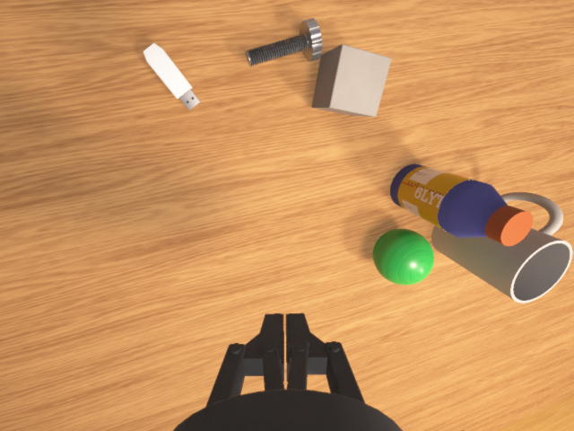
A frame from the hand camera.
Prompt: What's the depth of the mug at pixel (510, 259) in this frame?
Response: The mug at pixel (510, 259) appears at a camera distance of 0.255 m.

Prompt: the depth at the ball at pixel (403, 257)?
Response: The ball at pixel (403, 257) sits 0.272 m from the camera.

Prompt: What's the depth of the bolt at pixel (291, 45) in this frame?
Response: The distance from the camera to the bolt at pixel (291, 45) is 0.203 m.

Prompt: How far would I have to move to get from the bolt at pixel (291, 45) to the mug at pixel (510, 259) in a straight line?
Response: The distance separating the bolt at pixel (291, 45) and the mug at pixel (510, 259) is roughly 0.292 m.

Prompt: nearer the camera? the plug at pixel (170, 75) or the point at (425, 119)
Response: Of the plug at pixel (170, 75) and the point at (425, 119), the one in front from the camera's view is the plug at pixel (170, 75).

